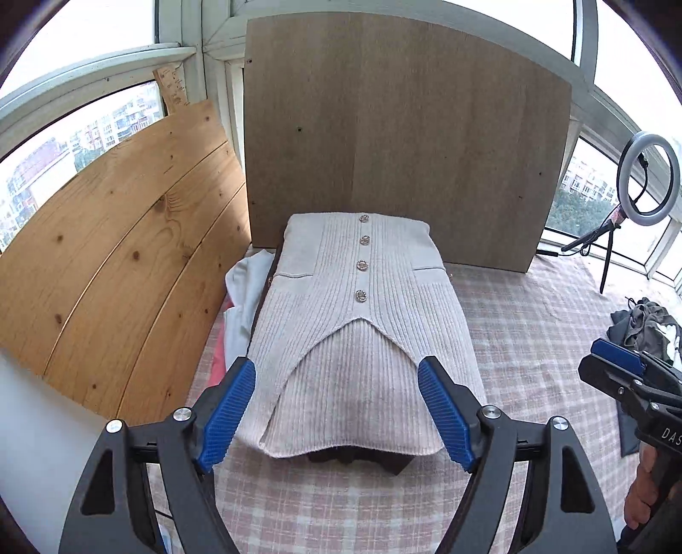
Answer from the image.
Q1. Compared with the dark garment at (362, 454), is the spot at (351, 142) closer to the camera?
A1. no

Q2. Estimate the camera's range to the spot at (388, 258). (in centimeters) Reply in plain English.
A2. I'd say 27.1cm.

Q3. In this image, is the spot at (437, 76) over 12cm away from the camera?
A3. yes

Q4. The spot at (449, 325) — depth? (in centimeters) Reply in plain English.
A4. 22.7cm or so.

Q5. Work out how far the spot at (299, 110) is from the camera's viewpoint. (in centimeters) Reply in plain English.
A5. Approximately 30.6cm.

